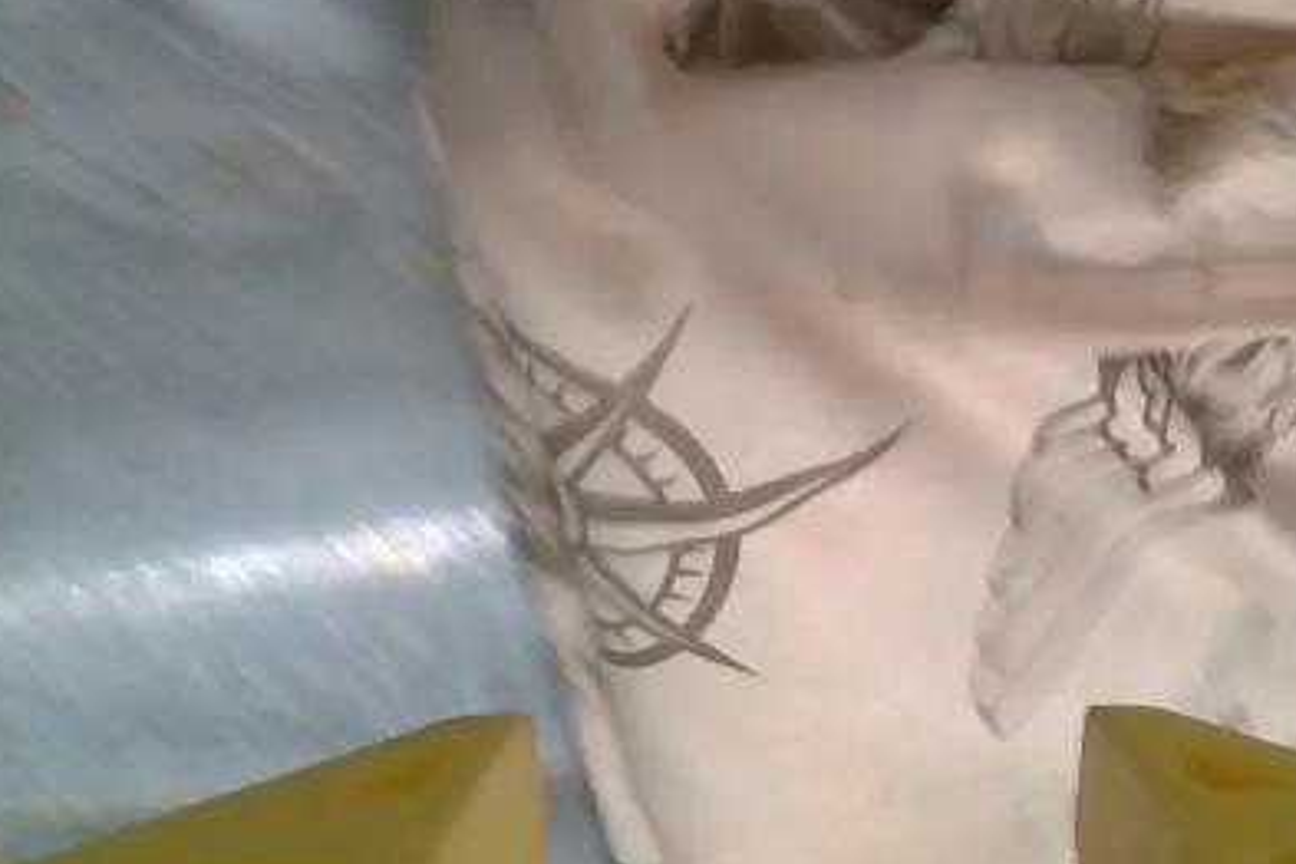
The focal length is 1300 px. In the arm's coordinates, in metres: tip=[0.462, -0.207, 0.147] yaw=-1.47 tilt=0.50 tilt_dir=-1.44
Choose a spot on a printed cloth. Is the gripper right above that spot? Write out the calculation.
Printed cloth: pixel (1033, 361)
Going straight down, the gripper lands at: (406, 229)
Offset right in the picture ≈ 0.080 m
Offset up in the picture ≈ -0.020 m
Picture right, in the arm's axes = (cos(yaw), sin(yaw)) = (cos(-1.47), sin(-1.47)) = (0.101, -0.995)
Picture up, in the arm's axes = (-sin(yaw), cos(yaw)) = (0.995, 0.101)
Move = offset right × picture right + offset up × picture up = 0.080 × (0.101, -0.995) + (-0.020) × (0.995, 0.101) = (-0.012, -0.082) m
Goal = tip + move = (0.462, -0.207) + (-0.012, -0.082) = (0.450, -0.289) m
Length of the move = √((-0.012)² + (-0.082)²) = 0.083 m
Lined up (within 0.02 m)? 0.083 ≥ 0.02, so no
